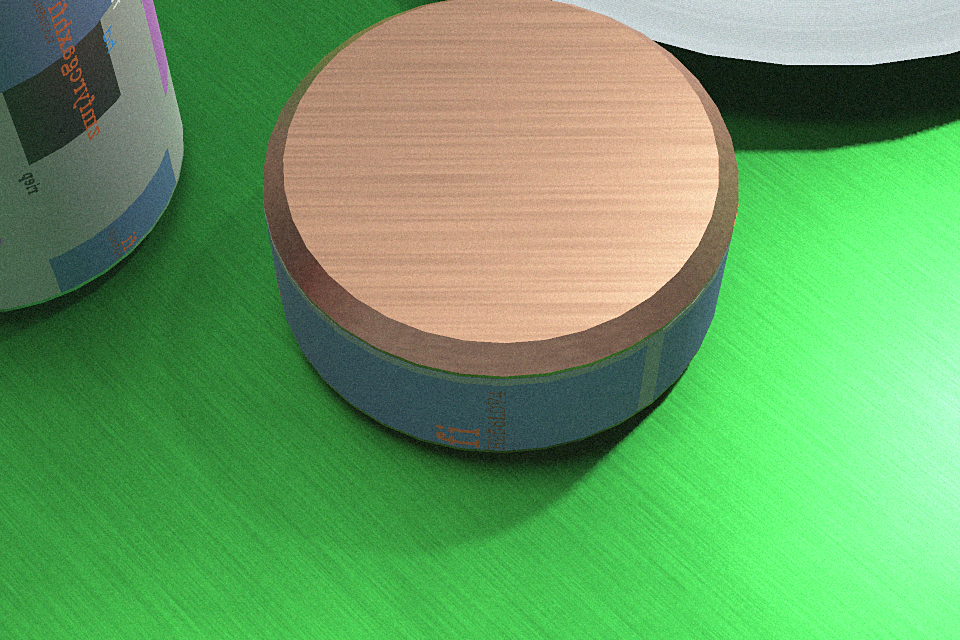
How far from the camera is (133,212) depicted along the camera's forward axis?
314mm

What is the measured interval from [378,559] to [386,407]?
2.7 centimetres

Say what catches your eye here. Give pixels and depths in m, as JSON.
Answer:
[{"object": "can", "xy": [500, 221], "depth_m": 0.287}]

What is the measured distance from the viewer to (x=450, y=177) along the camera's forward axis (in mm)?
292

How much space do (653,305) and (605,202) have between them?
0.072 ft

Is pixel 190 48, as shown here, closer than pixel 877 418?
No

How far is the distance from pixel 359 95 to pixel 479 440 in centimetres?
6.6

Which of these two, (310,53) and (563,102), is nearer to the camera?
(563,102)

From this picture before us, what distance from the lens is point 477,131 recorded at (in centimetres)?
29.8

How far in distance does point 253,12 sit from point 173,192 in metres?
0.053

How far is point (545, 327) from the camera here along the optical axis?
0.275m

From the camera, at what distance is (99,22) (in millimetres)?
276

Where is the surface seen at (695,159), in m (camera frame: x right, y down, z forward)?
(0.038, -0.028, 0.294)

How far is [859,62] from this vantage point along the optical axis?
1.077ft

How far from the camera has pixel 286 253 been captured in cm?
28.7

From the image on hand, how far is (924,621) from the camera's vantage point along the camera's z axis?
28.5 centimetres

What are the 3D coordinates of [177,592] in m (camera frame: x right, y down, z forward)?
(-0.052, 0.047, 0.288)

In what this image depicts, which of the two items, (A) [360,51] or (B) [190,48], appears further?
(B) [190,48]
